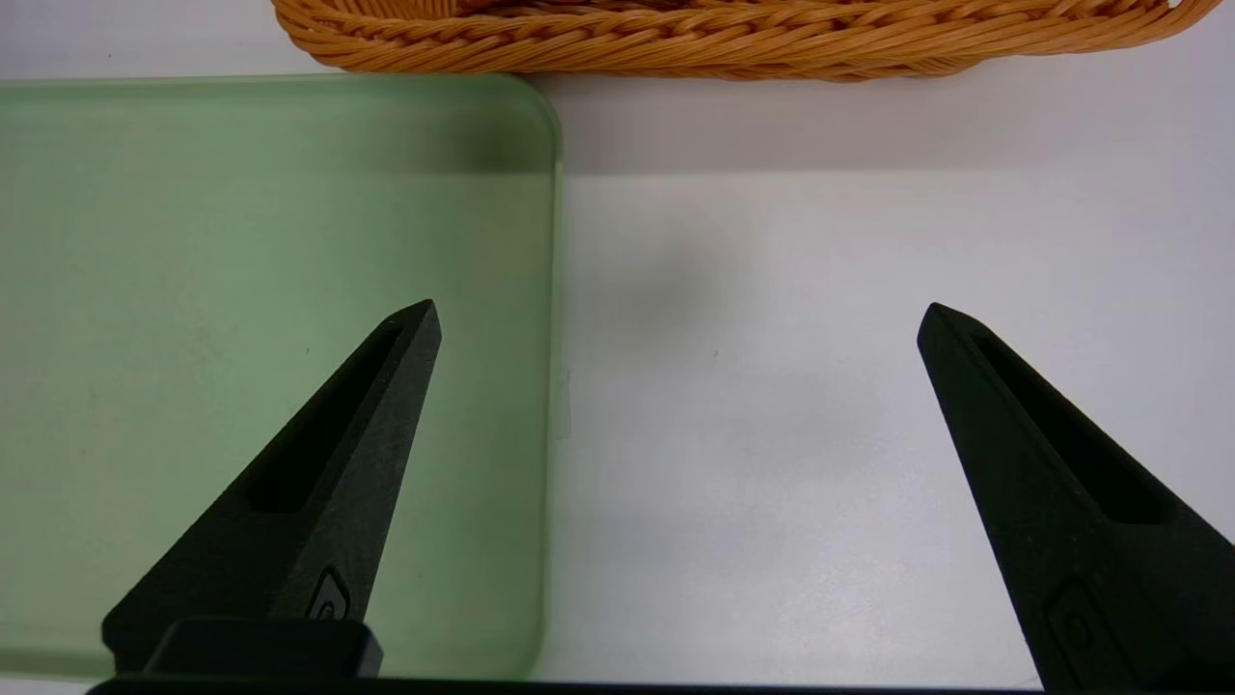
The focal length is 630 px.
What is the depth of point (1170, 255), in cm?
25.7
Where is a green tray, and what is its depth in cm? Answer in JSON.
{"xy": [237, 213], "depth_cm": 28.9}
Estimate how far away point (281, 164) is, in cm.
28.9
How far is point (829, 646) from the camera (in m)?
0.257
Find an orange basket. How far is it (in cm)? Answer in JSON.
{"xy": [739, 40], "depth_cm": 18.9}
